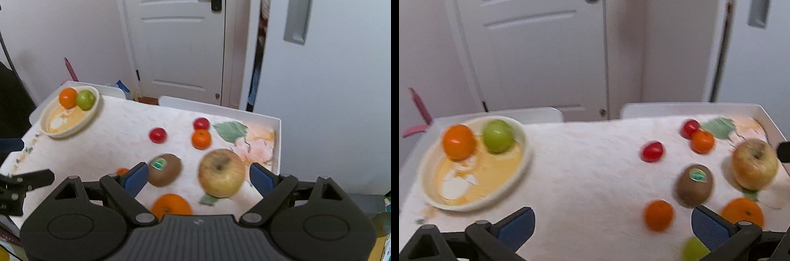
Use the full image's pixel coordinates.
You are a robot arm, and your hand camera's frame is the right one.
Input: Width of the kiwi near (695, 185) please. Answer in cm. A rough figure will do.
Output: 6
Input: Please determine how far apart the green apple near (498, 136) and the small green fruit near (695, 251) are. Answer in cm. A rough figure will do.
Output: 32
